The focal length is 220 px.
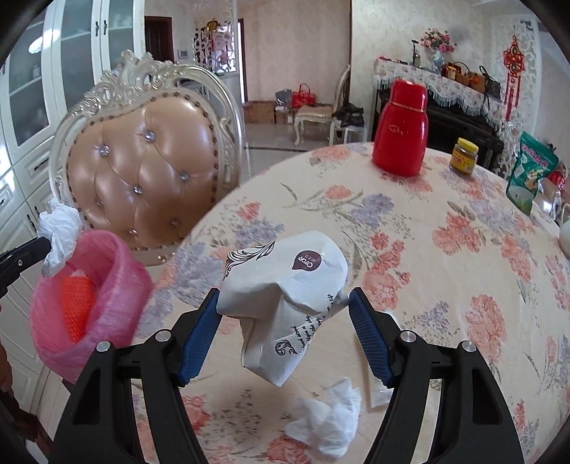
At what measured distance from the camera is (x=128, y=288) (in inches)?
8.76

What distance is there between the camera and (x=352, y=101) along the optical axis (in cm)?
211.4

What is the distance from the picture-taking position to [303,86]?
318.2 cm

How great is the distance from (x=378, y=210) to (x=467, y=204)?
27.8cm

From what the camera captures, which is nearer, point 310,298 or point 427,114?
point 310,298

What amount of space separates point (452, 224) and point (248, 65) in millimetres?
4137

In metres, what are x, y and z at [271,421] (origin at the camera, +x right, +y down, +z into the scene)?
(-0.012, 0.169, 0.144)

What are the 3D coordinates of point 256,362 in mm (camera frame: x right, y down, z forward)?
(-14, 63, 95)

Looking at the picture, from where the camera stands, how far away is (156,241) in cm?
52.7

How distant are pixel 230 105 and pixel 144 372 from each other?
19.65 inches

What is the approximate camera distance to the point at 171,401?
1.62 inches

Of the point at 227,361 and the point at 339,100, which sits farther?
the point at 339,100

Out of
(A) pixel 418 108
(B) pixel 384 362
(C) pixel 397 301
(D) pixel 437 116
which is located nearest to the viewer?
(B) pixel 384 362

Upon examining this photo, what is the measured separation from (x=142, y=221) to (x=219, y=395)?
459 mm

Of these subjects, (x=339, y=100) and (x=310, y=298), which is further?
(x=339, y=100)

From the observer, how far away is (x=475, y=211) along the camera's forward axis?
0.379 meters

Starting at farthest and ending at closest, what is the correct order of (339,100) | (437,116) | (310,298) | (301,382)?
(339,100) → (437,116) → (301,382) → (310,298)

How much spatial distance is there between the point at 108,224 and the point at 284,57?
3.838 metres

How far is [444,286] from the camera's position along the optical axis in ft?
0.807

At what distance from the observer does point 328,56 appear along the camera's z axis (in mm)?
2725

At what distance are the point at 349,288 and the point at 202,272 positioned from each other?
0.625 ft

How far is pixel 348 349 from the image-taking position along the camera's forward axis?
0.652 feet

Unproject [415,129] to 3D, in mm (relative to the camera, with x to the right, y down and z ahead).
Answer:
(297, -236, 405)
